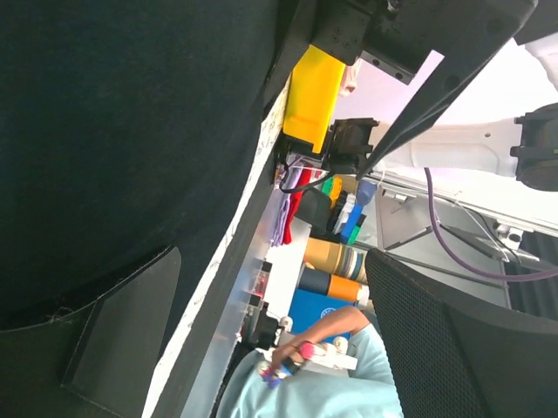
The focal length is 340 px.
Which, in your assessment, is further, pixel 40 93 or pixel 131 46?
pixel 131 46

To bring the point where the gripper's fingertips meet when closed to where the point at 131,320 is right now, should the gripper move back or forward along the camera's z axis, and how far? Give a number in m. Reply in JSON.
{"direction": "back", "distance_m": 0.048}

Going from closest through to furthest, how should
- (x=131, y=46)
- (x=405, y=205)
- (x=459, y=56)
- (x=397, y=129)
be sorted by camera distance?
(x=131, y=46)
(x=459, y=56)
(x=397, y=129)
(x=405, y=205)

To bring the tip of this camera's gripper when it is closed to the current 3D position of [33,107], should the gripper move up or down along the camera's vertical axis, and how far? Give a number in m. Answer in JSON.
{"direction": "up", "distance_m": 0.040}

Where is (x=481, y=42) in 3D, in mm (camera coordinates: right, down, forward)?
(110, -89, 177)

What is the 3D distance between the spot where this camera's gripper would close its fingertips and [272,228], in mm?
707

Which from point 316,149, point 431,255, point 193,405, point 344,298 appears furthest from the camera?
point 431,255

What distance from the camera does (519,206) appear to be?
85.1 centimetres

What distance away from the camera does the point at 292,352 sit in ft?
2.977

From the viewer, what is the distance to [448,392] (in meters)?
0.077

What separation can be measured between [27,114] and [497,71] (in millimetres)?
824

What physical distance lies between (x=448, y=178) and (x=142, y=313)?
912 millimetres

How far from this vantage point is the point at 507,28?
16.8cm

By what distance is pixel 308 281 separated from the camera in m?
2.604

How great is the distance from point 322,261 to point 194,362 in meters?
2.504

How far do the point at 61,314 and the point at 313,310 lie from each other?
2.491 m

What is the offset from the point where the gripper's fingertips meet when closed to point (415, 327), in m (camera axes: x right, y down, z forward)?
(0.041, 0.014, -0.054)

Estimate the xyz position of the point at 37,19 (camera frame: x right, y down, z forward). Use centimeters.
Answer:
(-4.6, -3.8, 6.6)

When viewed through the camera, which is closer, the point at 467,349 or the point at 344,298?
the point at 467,349

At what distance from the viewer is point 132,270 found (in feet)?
0.370

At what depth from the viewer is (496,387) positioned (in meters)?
0.062

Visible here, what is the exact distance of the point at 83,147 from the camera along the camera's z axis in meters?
0.088

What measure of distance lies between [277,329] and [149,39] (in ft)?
3.859

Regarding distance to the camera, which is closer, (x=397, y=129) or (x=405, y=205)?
(x=397, y=129)

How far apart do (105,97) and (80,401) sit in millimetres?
74

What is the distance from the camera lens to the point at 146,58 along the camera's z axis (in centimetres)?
10.0

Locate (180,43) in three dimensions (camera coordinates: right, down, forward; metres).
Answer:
(-0.031, -0.057, 0.114)
